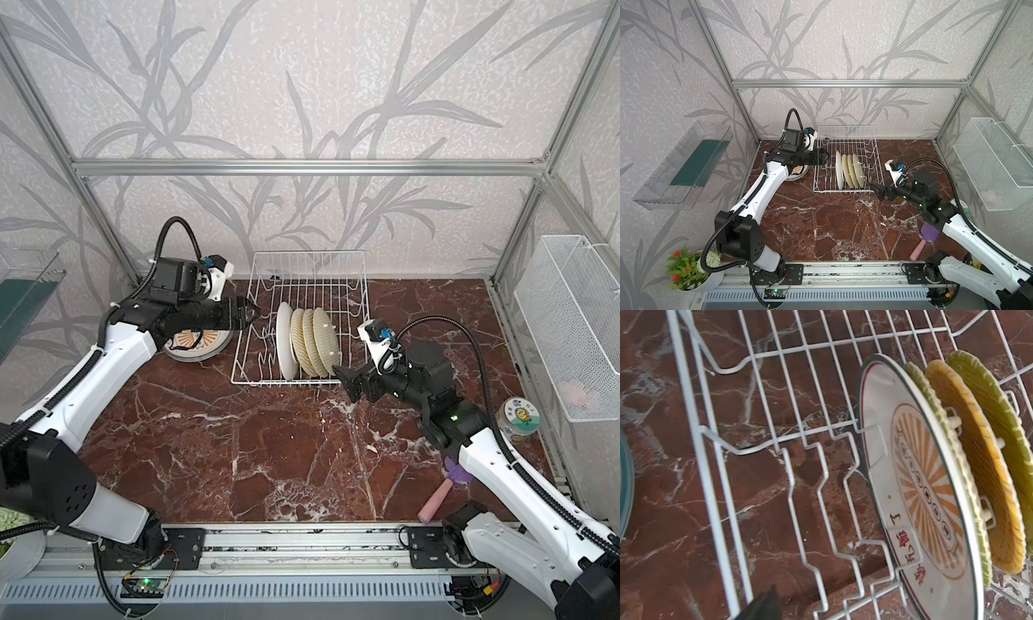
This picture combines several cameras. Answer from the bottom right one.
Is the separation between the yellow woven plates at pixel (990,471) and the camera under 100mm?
No
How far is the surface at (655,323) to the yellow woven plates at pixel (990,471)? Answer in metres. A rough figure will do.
Around 0.32m
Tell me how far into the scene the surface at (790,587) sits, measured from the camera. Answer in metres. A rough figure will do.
Around 0.33m
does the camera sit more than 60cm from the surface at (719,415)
No
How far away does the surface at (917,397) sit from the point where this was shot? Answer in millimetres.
Around 183mm
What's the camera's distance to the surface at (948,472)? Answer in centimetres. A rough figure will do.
Around 17cm
